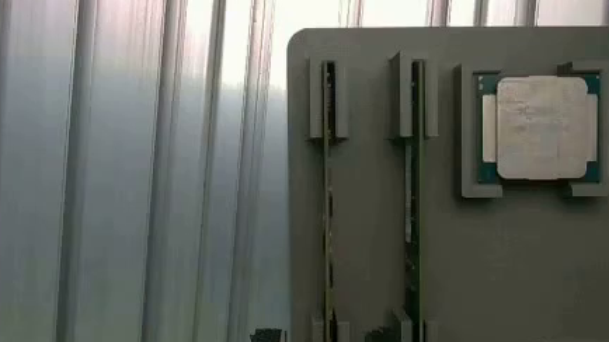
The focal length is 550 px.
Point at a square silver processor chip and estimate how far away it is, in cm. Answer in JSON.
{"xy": [547, 112], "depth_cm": 23.0}
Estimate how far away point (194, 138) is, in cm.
25.2
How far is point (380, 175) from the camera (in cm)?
24.3
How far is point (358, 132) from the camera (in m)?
0.243
